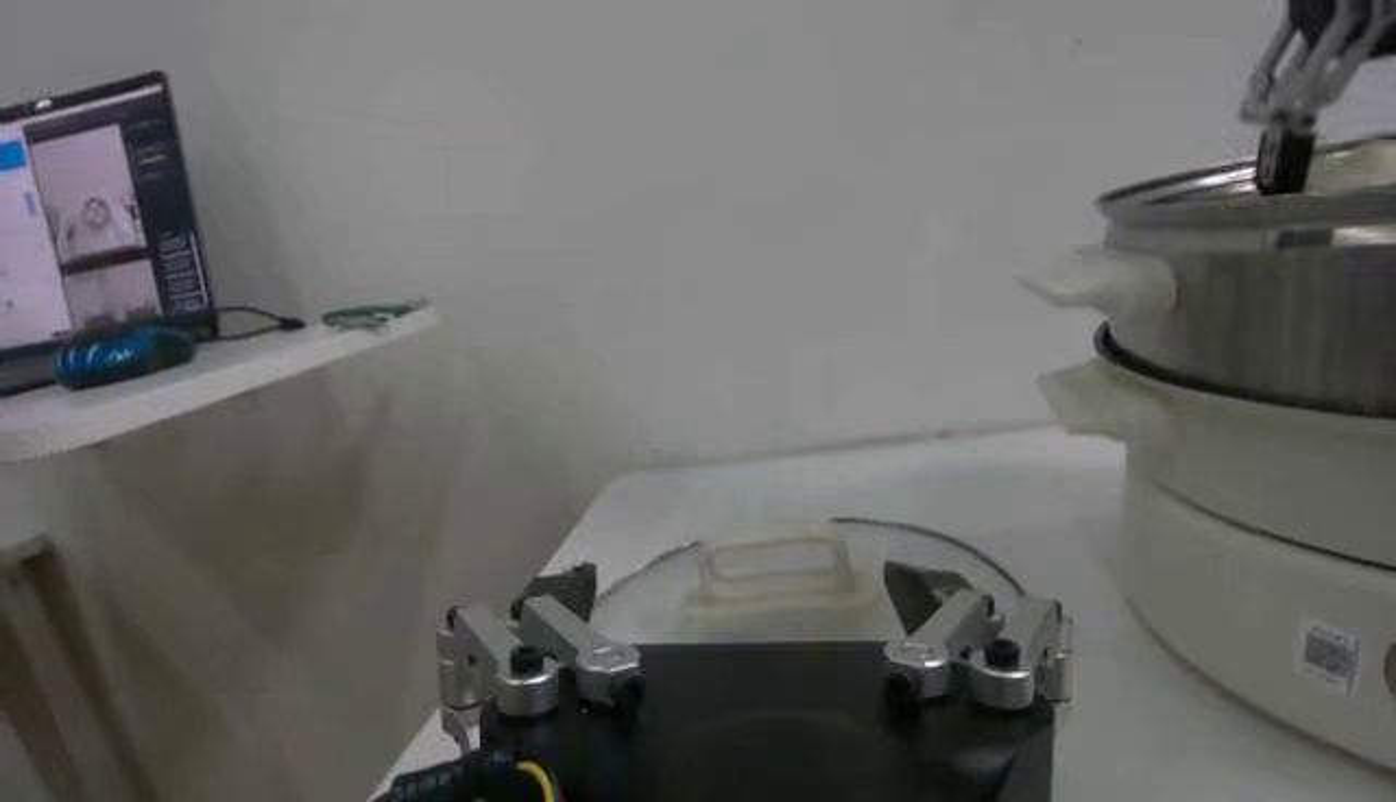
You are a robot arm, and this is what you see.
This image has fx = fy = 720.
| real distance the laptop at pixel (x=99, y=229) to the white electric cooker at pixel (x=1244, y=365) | 0.95 meters |
